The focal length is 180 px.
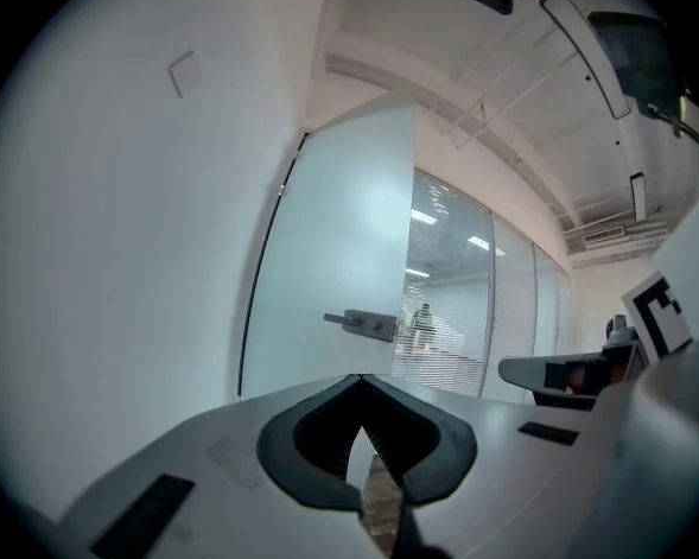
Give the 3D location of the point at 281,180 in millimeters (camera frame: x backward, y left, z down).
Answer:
(-1112, 461, -677)

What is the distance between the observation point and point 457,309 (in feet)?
4.481

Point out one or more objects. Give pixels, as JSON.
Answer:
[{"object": "door", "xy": [329, 247]}]

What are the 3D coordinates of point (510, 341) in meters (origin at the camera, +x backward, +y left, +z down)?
(-1.498, -1.782, 0.659)

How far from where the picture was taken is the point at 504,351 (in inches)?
57.41

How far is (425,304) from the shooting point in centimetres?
128.3

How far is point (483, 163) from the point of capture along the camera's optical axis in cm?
174.6

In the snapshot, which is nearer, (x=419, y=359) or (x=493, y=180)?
(x=419, y=359)

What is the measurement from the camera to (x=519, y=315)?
1581 millimetres

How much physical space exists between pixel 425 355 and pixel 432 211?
1191mm

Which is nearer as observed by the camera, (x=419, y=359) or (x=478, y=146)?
(x=419, y=359)

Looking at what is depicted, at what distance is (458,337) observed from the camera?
1.337 metres

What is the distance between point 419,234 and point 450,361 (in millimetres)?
1085

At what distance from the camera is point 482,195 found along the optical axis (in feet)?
5.349

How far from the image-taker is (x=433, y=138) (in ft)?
5.130

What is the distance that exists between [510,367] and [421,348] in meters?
1.241

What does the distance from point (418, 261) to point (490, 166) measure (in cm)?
195.9
